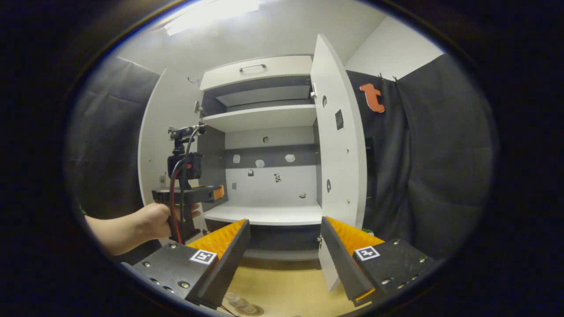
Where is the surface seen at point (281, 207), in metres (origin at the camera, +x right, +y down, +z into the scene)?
(-0.006, 0.254, 0.659)

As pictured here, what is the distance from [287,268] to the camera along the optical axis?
16.60 inches

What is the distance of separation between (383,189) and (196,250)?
106.0cm

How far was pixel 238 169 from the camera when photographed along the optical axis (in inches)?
29.72

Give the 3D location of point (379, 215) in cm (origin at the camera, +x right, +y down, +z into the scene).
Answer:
(71.2, 44.3, 79.2)

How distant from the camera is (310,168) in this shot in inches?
28.56

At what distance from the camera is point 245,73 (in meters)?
0.485

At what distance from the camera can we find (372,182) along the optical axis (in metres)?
0.800

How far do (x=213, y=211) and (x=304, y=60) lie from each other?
882 millimetres

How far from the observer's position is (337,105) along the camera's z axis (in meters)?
0.250

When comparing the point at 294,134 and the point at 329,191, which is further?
the point at 294,134

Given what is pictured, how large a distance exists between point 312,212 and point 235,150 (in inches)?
21.27

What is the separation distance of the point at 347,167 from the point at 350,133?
0.223 feet

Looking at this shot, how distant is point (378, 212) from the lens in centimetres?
79.3

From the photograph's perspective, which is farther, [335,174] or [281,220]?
[281,220]

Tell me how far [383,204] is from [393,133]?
1.924ft

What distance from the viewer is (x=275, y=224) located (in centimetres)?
46.5

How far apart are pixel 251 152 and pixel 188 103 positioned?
0.439 metres

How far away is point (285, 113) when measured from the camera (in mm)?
531

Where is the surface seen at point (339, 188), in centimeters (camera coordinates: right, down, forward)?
(12.1, 6.3, 27.7)

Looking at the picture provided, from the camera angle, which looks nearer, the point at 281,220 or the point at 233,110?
the point at 281,220

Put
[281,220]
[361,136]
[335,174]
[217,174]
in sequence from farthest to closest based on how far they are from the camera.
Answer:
[217,174] > [281,220] > [335,174] > [361,136]

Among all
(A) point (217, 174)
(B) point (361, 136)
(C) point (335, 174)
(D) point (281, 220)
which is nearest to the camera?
(B) point (361, 136)
